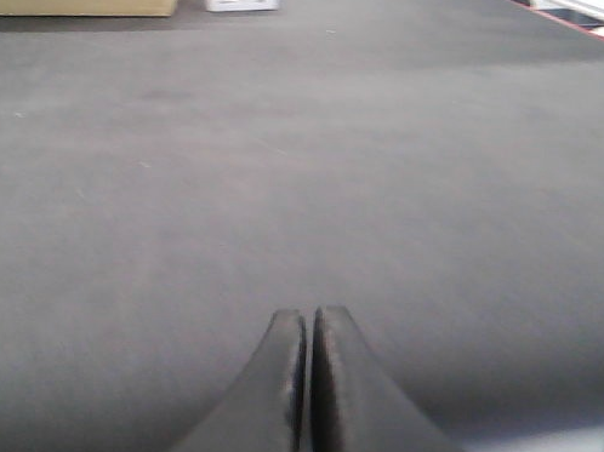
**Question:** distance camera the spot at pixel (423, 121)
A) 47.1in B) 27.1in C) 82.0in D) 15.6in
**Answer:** B

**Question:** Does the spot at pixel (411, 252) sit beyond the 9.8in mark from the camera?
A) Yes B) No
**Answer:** A

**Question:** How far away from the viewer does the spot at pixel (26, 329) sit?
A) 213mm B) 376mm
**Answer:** B

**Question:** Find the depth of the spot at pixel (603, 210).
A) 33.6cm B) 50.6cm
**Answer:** B

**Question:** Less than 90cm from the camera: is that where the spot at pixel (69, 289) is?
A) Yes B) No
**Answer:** A

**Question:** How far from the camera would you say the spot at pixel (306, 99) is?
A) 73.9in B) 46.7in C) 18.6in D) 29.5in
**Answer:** D

